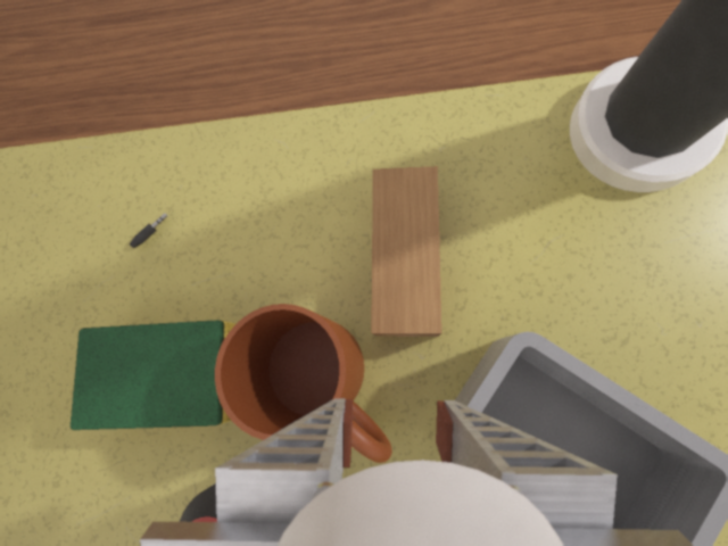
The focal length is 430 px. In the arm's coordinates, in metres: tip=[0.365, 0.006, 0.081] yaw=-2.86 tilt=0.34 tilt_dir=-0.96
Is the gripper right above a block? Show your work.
Block: at (406, 253)
Where the gripper would land: (404, 393)
Error right in the image ≈ 0.003 m
Error up in the image ≈ 0.087 m
Image right, in the arm's axes = (cos(yaw), sin(yaw)) = (cos(-2.86), sin(-2.86)) = (-0.961, -0.278)
Image up, in the arm's axes = (-sin(yaw), cos(yaw)) = (0.278, -0.961)
Move = error right × image right + error up × image up = 0.003 × (-0.961, -0.278) + 0.087 × (0.278, -0.961) = (0.021, -0.084) m
New position = tip + move = (0.365, 0.006) + (0.021, -0.084) = (0.386, -0.078) m
Length of the move = √(0.021² + (-0.084)²) = 0.087 m
Lined up (within 0.02 m)? 0.087 ≥ 0.02, so no
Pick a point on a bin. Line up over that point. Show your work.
Bin: at (605, 435)
Where the gripper would land: (404, 393)
Error right in the image ≈ 0.120 m
Error up in the image ≈ -0.021 m
Image right, in the arm's axes = (cos(yaw), sin(yaw)) = (cos(-2.86), sin(-2.86)) = (-0.961, -0.278)
Image up, in the arm's axes = (-sin(yaw), cos(yaw)) = (0.278, -0.961)
Move = error right × image right + error up × image up = 0.120 × (-0.961, -0.278) + (-0.021) × (0.278, -0.961) = (-0.121, -0.013) m
New position = tip + move = (0.365, 0.006) + (-0.121, -0.013) = (0.244, -0.007) m
Length of the move = √((-0.121)² + (-0.013)²) = 0.122 m
Lined up before moving (within 0.02 m)? 0.122 ≥ 0.02, so no
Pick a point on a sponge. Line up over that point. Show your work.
Sponge: at (148, 375)
Where the gripper would land: (404, 393)
Error right in the image ≈ -0.156 m
Error up in the image ≈ 0.010 m
Image right, in the arm's axes = (cos(yaw), sin(yaw)) = (cos(-2.86), sin(-2.86)) = (-0.961, -0.278)
Image up, in the arm's axes = (-sin(yaw), cos(yaw)) = (0.278, -0.961)
Move = error right × image right + error up × image up = -0.156 × (-0.961, -0.278) + 0.010 × (0.278, -0.961) = (0.153, 0.034) m
New position = tip + move = (0.365, 0.006) + (0.153, 0.034) = (0.518, 0.040) m
Length of the move = √(0.153² + 0.034²) = 0.157 m
Lined up before moving (within 0.02 m)? 0.157 ≥ 0.02, so no
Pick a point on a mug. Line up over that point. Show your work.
Mug: at (292, 374)
Where the gripper would land: (404, 393)
Error right in the image ≈ -0.074 m
Error up in the image ≈ 0.011 m
Image right, in the arm's axes = (cos(yaw), sin(yaw)) = (cos(-2.86), sin(-2.86)) = (-0.961, -0.278)
Image up, in the arm's axes = (-sin(yaw), cos(yaw)) = (0.278, -0.961)
Move = error right × image right + error up × image up = -0.074 × (-0.961, -0.278) + 0.011 × (0.278, -0.961) = (0.074, 0.010) m
New position = tip + move = (0.365, 0.006) + (0.074, 0.010) = (0.439, 0.016) m
Length of the move = √(0.074² + 0.010²) = 0.075 m
Lined up before moving (within 0.02 m)? 0.075 ≥ 0.02, so no
